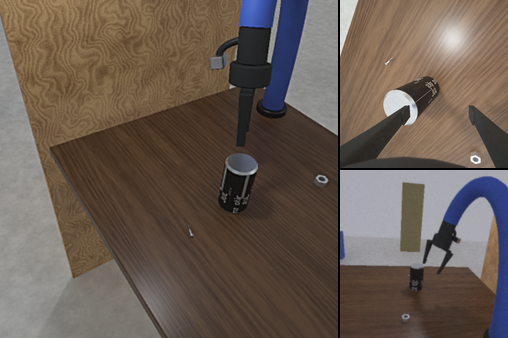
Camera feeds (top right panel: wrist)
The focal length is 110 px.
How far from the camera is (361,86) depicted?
0.403 meters

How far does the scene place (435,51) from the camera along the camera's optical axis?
259 millimetres

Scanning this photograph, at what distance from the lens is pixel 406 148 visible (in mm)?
394

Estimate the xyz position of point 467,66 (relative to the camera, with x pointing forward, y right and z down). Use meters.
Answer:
(0.234, 0.101, -0.041)

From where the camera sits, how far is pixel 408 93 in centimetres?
18.0

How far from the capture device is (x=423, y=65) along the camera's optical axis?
0.931 feet

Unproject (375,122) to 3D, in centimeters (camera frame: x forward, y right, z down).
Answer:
(42.5, -16.2, 13.7)

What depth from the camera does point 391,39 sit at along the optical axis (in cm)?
30.6

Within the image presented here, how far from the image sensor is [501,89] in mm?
212

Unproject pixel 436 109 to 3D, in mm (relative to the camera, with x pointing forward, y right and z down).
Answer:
(301, 37, 70)

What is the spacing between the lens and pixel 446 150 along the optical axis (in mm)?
322

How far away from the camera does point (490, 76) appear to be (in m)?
0.216
